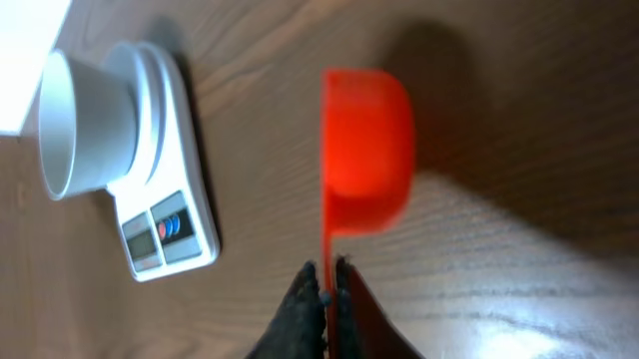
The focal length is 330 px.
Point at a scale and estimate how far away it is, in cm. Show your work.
Position in the image: (163, 209)
Opposite edges: (124, 43), (175, 272)
Size in the image = √((175 − 124)² + (272 − 43)²) = 235 px
Real size ≈ 20.2 cm
Depth = focal length × real size / size in the image = 330 × 20.2 / 235 = 28.4 cm
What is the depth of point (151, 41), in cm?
33.1
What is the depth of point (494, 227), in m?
0.133
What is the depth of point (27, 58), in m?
0.621
